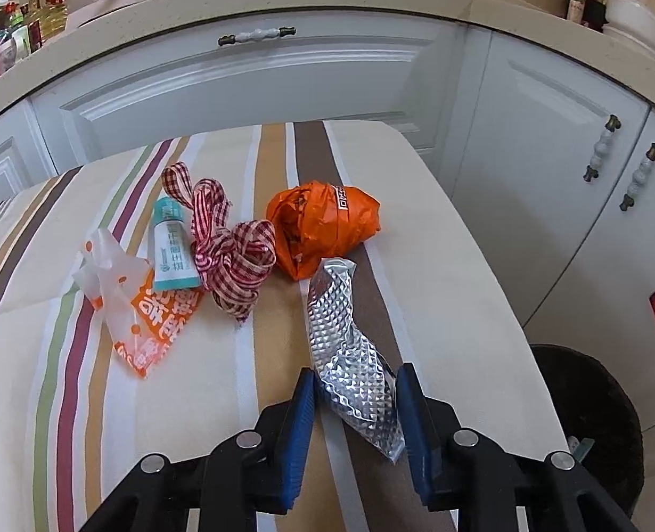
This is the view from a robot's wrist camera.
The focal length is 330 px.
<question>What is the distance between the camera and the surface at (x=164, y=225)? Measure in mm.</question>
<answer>The z-distance from the camera to the surface at (x=164, y=225) is 178 mm.</answer>
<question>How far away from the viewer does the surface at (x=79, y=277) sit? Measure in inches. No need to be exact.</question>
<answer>The z-distance from the camera to the surface at (x=79, y=277) is 5 in.</answer>
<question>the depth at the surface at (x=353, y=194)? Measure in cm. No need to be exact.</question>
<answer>The surface at (x=353, y=194) appears at a camera distance of 16 cm.</answer>
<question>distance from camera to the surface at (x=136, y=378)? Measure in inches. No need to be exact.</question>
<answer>The estimated depth of the surface at (x=136, y=378) from the camera is 5 in.</answer>
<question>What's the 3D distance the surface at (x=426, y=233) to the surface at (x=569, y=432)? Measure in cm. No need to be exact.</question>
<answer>Straight-line distance, the surface at (x=426, y=233) to the surface at (x=569, y=432): 39 cm.</answer>
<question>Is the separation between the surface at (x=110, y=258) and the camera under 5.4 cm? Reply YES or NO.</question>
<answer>NO</answer>
